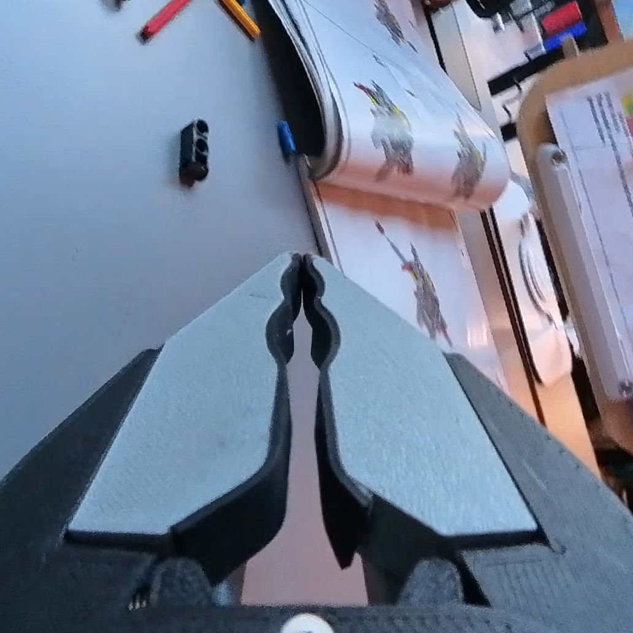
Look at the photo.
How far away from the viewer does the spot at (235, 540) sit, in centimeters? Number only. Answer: 7.0
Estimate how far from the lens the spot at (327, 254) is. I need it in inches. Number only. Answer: 9.3
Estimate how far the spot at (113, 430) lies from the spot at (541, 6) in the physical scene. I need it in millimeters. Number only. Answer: 5977
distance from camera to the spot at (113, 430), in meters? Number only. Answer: 0.078
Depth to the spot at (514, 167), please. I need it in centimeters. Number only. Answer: 134.5
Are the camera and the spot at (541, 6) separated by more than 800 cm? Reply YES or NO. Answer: NO
